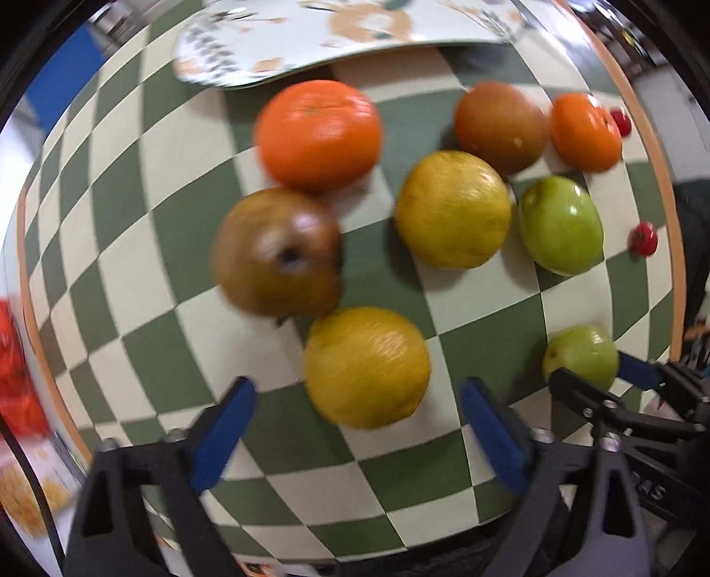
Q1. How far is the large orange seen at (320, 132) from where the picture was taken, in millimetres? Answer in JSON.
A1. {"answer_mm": 98}

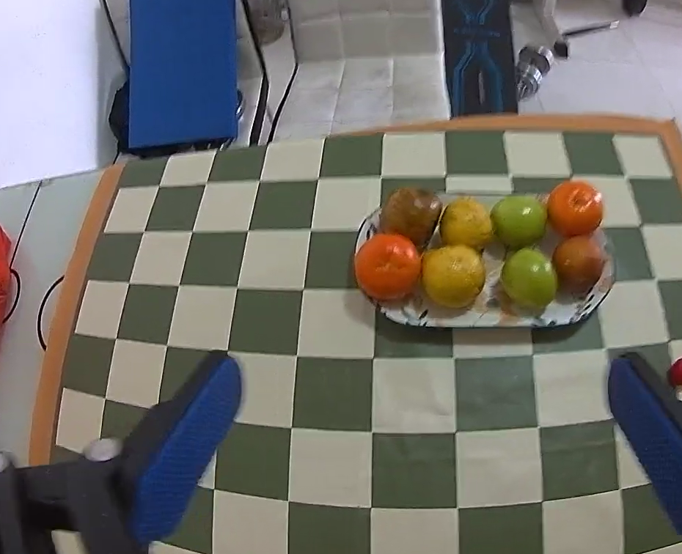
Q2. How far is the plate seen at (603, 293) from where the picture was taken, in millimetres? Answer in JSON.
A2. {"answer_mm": 409}

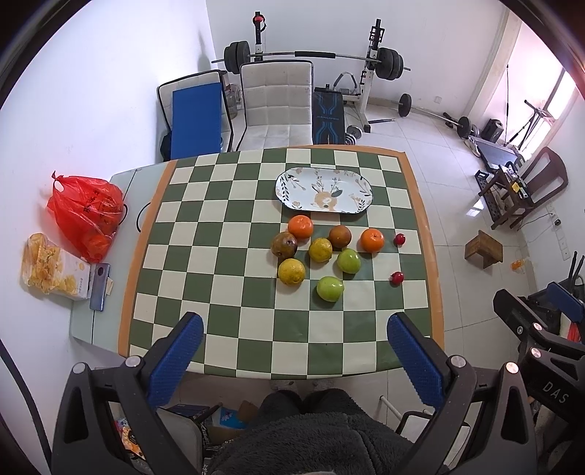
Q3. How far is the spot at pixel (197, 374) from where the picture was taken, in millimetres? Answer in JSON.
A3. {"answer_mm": 1096}

